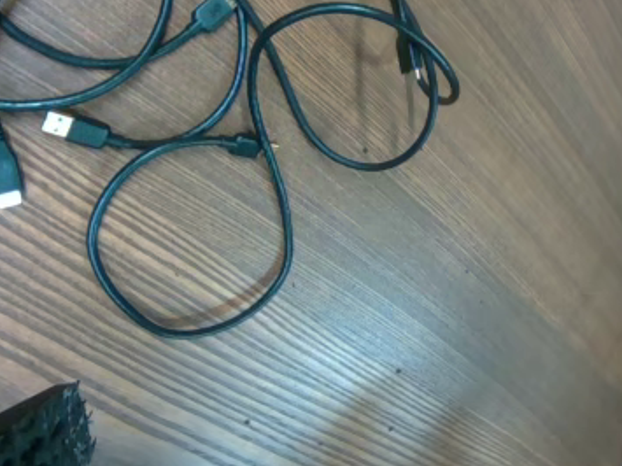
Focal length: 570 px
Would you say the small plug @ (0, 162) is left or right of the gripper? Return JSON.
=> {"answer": "left"}
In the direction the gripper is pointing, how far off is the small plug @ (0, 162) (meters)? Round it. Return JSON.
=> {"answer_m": 0.19}
